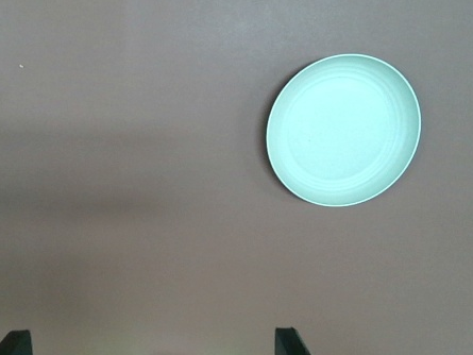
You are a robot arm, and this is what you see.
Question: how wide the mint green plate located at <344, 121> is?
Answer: 22.5 cm or so.

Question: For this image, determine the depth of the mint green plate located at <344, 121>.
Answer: It's about 61.1 cm away.

